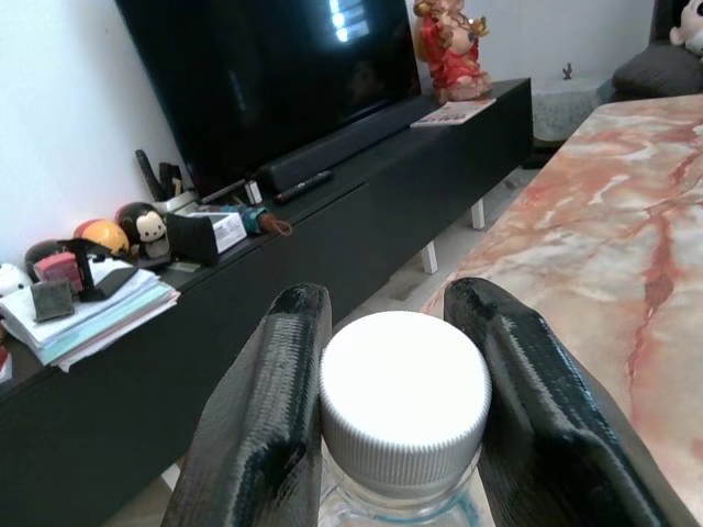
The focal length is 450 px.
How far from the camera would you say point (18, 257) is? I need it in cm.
99.7 cm

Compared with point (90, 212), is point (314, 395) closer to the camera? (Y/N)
Y

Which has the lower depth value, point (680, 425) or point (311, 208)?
point (680, 425)

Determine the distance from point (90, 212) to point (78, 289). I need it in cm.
37.2 cm

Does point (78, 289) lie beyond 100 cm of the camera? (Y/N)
N

